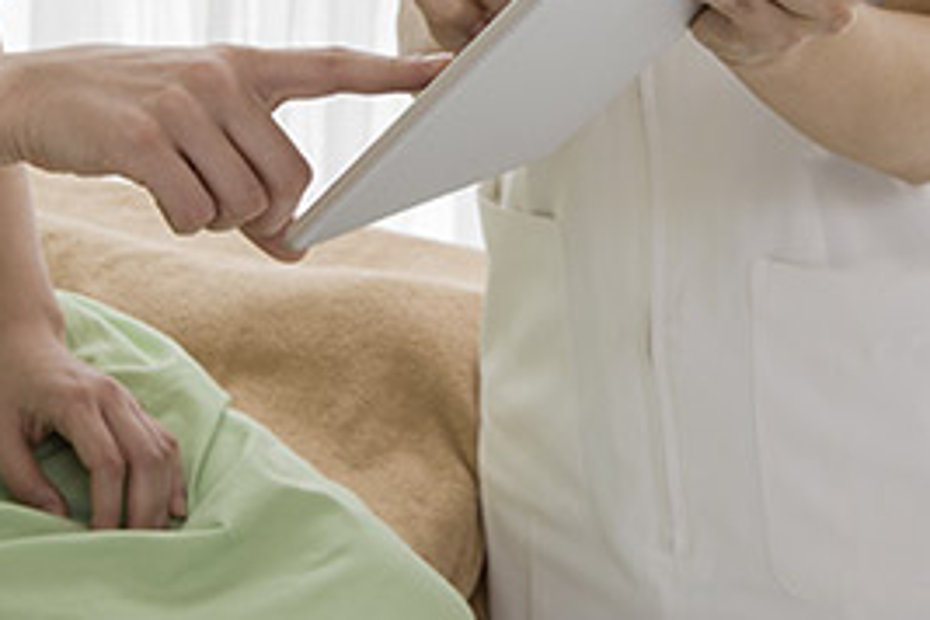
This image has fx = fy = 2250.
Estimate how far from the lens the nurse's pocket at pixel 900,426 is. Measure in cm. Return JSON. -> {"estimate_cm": 105.5}
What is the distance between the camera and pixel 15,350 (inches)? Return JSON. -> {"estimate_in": 40.3}
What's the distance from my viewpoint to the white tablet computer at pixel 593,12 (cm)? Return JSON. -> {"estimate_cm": 83.0}
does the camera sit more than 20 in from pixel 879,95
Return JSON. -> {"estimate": true}
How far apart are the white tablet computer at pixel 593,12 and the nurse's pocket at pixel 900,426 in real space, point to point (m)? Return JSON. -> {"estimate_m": 0.331}
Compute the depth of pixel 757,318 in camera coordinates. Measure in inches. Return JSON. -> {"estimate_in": 41.3}
